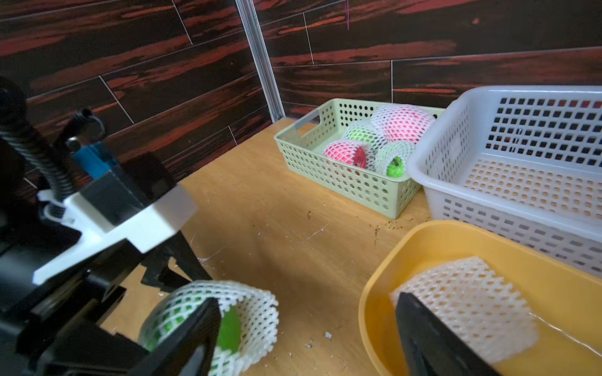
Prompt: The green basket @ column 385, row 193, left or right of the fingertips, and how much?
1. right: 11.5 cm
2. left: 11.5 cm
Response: 1

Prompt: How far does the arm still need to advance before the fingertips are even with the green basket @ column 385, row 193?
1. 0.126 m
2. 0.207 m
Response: 2

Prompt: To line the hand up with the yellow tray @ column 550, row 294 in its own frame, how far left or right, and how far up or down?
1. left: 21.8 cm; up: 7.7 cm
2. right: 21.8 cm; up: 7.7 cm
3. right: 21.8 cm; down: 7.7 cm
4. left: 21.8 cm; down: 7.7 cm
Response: 3

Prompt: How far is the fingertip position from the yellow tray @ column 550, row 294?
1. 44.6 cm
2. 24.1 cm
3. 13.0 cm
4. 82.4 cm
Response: 2

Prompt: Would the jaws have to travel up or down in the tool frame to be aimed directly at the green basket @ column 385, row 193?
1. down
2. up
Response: 1

